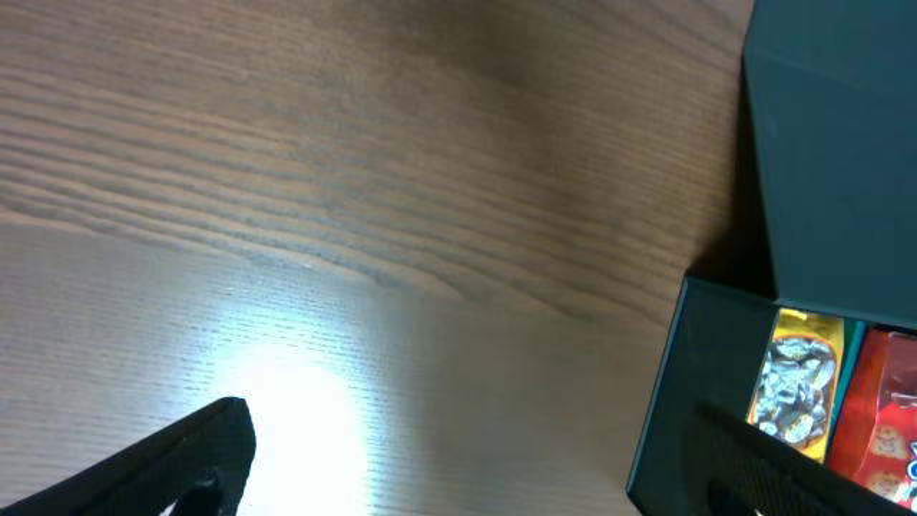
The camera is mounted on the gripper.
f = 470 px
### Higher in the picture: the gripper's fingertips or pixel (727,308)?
Pixel (727,308).

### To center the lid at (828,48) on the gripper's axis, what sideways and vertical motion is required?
Right by 0.270 meters / up by 0.063 meters.

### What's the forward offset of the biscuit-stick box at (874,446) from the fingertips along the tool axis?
About 0.158 meters.

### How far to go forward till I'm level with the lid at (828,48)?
About 0.304 meters.

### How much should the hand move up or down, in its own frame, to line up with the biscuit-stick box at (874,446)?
Down by 0.182 meters.

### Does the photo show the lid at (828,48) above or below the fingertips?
Above.

